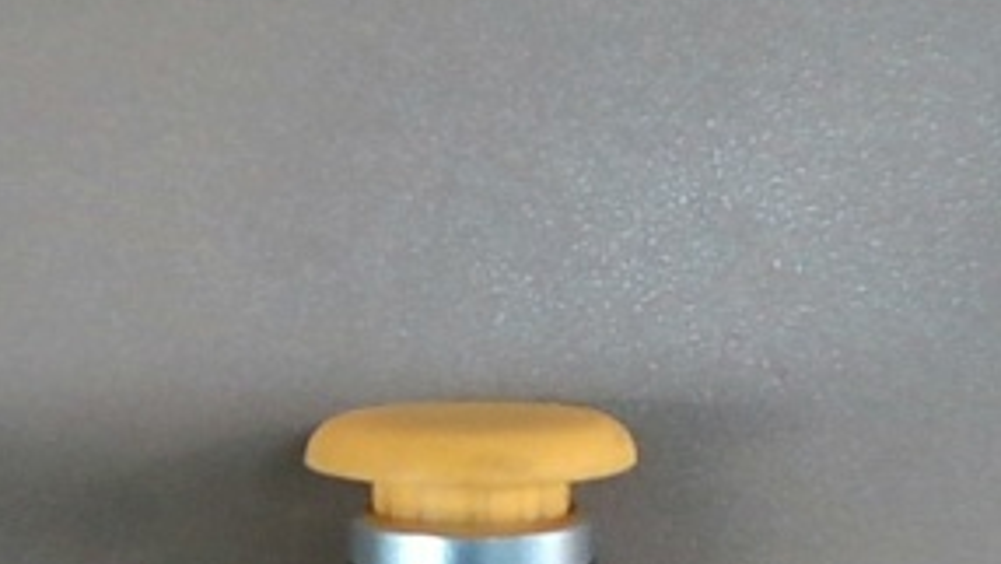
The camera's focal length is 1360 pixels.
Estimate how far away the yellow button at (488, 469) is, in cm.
16.5
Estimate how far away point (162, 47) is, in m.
0.181
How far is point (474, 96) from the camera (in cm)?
18.1
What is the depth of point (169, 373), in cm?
18.0
